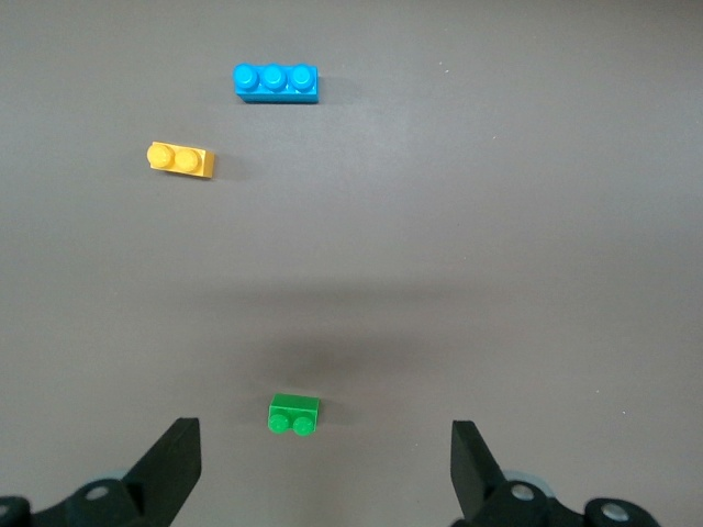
Going from the blue three-stud brick at x=276, y=80 to the green two-stud brick at x=294, y=414, what are the camera-frame left/right, up/down and forward/back distances? I need it in cm. Count right and up and forward as positive. Answer: +0.8, -40.0, +9.1
From what you can see, is the green two-stud brick at x=294, y=414 narrow enough to fit between fingers opened to 2.6 cm? (Y/N) Answer: N
